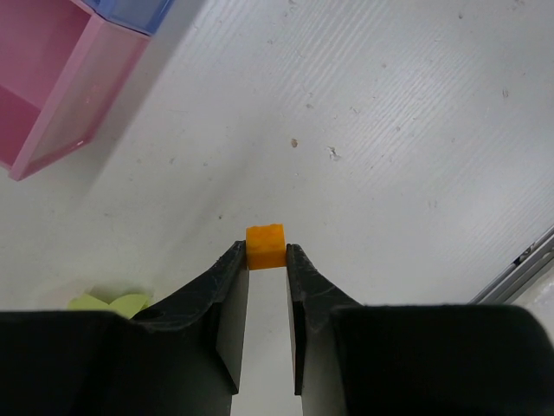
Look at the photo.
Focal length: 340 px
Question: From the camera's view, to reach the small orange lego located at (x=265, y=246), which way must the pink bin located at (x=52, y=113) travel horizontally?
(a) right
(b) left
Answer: (a) right

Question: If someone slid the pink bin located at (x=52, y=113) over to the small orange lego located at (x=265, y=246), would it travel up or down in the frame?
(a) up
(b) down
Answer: (b) down

